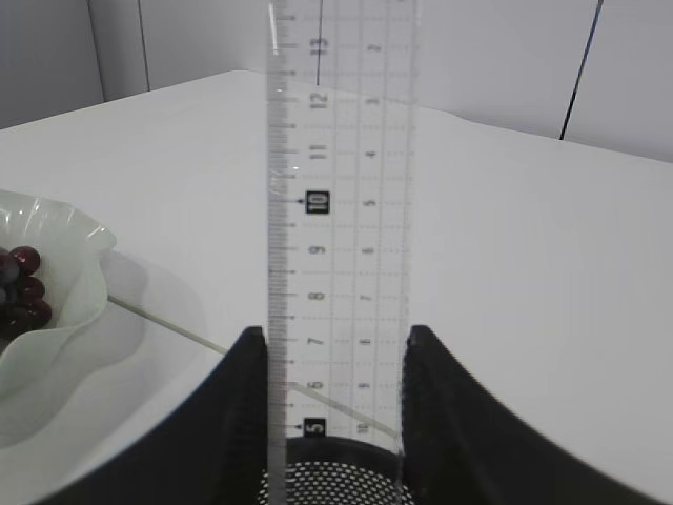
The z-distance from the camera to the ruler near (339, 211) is 11 centimetres.
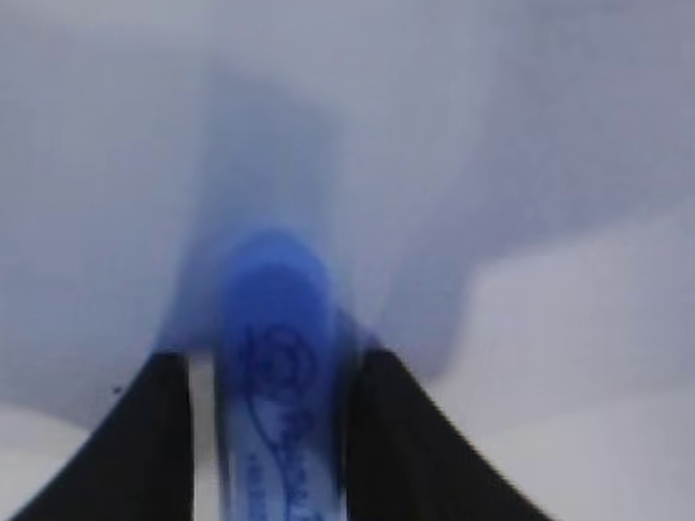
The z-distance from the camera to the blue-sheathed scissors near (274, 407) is 11 centimetres.
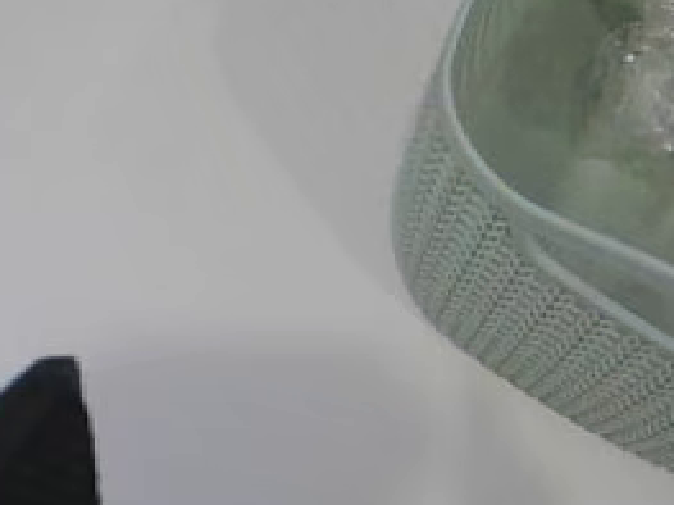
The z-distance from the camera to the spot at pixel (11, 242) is 34 centimetres.
